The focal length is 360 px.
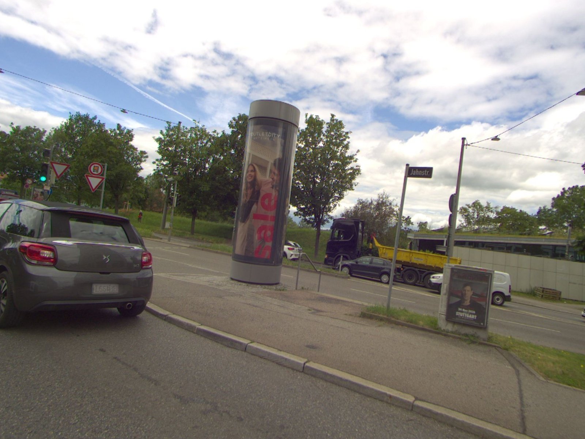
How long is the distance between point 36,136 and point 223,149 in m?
25.8

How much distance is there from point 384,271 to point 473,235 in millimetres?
19677

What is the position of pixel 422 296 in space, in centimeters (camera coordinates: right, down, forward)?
(681, 387, 1855)

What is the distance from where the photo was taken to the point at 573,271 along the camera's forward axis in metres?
29.5

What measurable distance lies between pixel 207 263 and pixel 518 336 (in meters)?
13.5

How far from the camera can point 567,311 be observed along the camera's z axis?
2343 cm

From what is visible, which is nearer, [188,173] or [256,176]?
[256,176]

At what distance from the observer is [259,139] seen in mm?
9820

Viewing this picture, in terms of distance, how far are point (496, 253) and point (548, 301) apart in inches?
211

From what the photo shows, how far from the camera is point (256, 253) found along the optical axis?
9692mm

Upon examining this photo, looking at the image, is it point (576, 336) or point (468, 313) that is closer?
point (468, 313)

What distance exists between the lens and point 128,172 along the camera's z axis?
36.8m

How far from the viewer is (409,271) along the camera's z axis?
78.6 ft

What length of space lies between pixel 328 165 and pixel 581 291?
23.4m

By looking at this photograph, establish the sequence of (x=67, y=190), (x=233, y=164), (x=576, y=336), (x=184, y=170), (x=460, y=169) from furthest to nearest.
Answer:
(x=67, y=190) > (x=233, y=164) > (x=184, y=170) > (x=460, y=169) > (x=576, y=336)

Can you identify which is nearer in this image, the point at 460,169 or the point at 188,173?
the point at 460,169

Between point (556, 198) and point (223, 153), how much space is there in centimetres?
5597

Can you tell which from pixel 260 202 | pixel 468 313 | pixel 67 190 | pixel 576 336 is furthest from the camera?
pixel 67 190

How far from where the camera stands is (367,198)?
3826 centimetres

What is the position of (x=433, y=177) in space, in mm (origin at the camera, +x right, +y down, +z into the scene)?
(2618, -741, 6621)

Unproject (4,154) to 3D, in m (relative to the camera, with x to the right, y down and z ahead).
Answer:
(-33.09, -7.20, 43.04)

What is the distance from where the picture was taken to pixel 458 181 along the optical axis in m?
27.2

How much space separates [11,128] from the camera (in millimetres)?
44364
